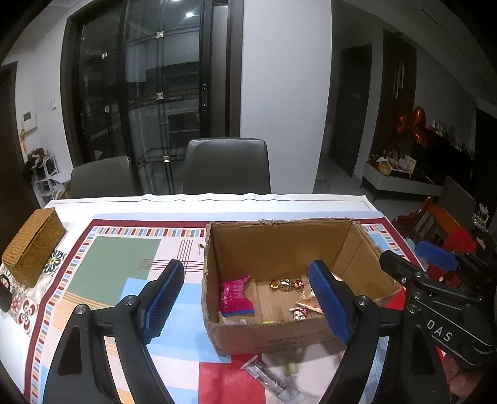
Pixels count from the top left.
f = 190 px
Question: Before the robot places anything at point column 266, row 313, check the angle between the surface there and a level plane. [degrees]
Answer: 2 deg

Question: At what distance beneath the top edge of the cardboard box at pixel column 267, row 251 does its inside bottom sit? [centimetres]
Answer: 14.4 cm

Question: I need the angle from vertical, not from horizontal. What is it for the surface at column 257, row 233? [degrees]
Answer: 1 deg

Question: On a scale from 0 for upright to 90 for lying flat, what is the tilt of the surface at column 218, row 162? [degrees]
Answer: 26 deg

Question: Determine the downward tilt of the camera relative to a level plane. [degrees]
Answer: 32 deg

